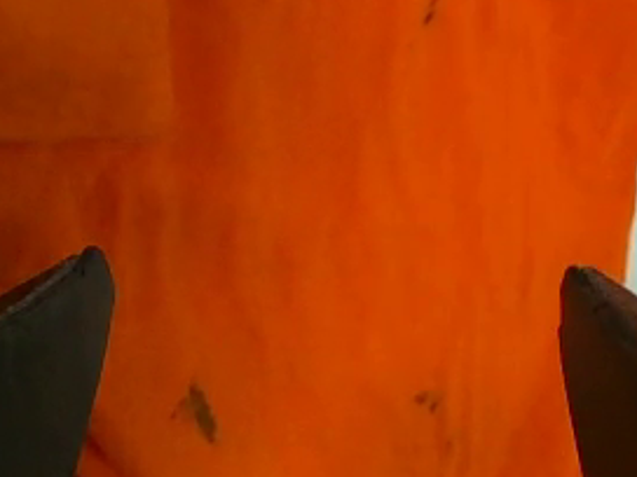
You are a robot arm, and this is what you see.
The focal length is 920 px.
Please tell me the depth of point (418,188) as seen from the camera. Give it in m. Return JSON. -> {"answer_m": 0.327}
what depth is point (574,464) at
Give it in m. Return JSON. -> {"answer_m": 0.425}
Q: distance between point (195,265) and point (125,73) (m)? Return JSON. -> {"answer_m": 0.076}
